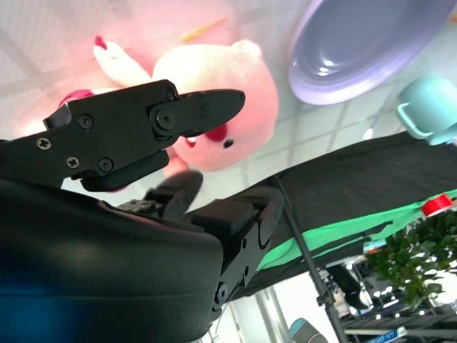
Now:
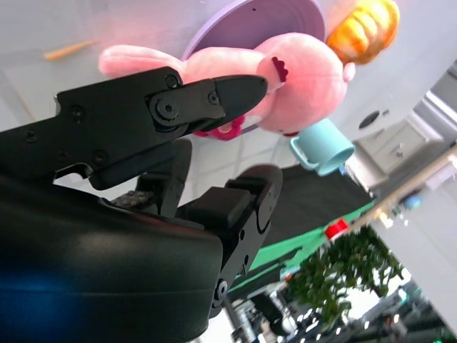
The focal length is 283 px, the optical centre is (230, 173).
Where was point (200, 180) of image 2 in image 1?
[296, 149]
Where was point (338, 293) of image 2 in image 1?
[426, 274]
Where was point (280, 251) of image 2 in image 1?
[367, 224]
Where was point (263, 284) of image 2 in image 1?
[344, 255]
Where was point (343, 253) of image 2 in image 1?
[436, 232]
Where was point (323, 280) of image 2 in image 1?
[408, 259]
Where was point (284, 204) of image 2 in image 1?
[375, 176]
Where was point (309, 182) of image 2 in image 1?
[406, 153]
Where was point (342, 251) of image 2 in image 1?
[434, 231]
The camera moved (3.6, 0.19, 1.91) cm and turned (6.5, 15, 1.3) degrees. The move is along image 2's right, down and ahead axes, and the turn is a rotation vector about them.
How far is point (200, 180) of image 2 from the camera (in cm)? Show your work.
In image 1: (296, 149)
Lens distortion: small
Corrected for the turn = (296, 149) rotated by (-6.5, -15, -1.3) degrees = (220, 181)
Disparity in x = 220 − 200 = 20 px
Pixels from centre = 220 − 230 = -10 px
Depth = (focal length × move right − pixels from centre × move ahead) ÷ disparity = (283 × 3.6 − (-10) × 1.91) ÷ 20 = (1018.8 − (-19.1)) ÷ 20 = 1037.9 ÷ 20 = 51.9 cm
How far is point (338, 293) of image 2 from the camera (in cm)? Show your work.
In image 1: (426, 274)
Lens distortion: small
Corrected for the turn = (426, 274) rotated by (-6.5, -15, -1.3) degrees = (339, 292)
Disparity in x = 339 − 338 = 1 px, too small to triangulate
Depth by eye ≈ 369.7 cm
